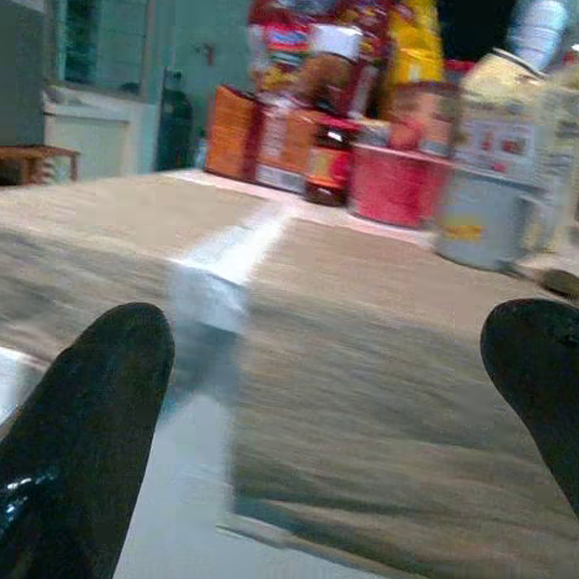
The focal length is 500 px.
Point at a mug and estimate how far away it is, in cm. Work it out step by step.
Pixel: (489, 213)
Edge pixels: (439, 209), (549, 237)
Span in the image = √((549 − 439)² + (237 − 209)²) = 114 px
True span ≈ 9.6 cm
Distance = focal length × true span ÷ span in the image = 500 × 9.6 ÷ 114 = 42.1 cm
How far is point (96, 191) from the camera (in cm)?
44.9
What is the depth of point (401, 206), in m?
0.569
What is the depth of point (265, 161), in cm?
70.0
